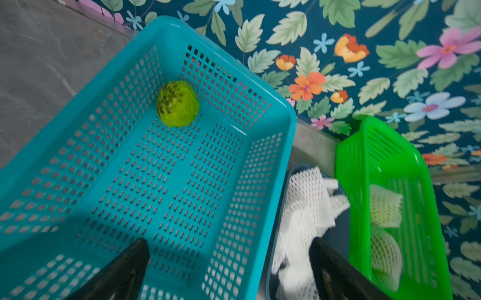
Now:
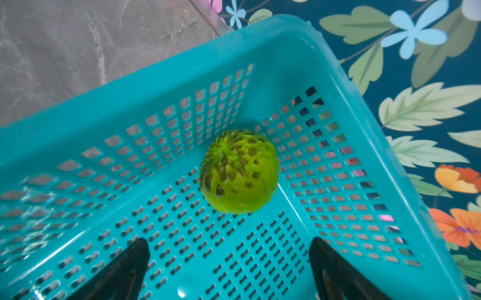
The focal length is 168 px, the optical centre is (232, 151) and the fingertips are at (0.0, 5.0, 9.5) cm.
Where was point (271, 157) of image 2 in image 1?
[185, 86]
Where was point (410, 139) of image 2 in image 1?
[257, 53]
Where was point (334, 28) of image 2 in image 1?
[192, 10]
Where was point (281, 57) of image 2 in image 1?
[167, 37]
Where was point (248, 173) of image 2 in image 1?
[177, 95]
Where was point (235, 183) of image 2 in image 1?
[173, 103]
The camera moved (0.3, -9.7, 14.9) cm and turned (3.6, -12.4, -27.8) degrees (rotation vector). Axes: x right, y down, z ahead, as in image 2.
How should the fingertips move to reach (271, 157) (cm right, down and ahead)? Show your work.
In image 1: (185, 86)
Lens distortion: small, but non-square pixels can throw off triangulation
Estimated depth ~ 13.5 cm
Right of the camera = (x - centre x) * depth / focal length = (271 - 232) * 13.5 / 168 = 3.1 cm
Down from the camera = (y - centre y) * depth / focal length = (157 - 151) * 13.5 / 168 = 0.5 cm
Offset = (right, down, depth) - fingertips = (3.1, 0.5, 13.5) - (0.0, 5.0, 9.5) = (3.1, -4.5, 4.0) cm
Between the fingers? no
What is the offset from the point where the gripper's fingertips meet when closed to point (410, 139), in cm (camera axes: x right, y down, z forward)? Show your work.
In image 1: (257, 53)
Lens distortion: small, but non-square pixels can throw off triangulation
Estimated depth ~ 19.5 cm
Right of the camera ~ 20.7 cm
Down from the camera ~ -1.2 cm
Offset = (right, down, depth) - fingertips = (20.7, -1.2, 19.5) - (0.0, 5.0, 9.5) = (20.7, -6.2, 10.0) cm
Between the fingers? no
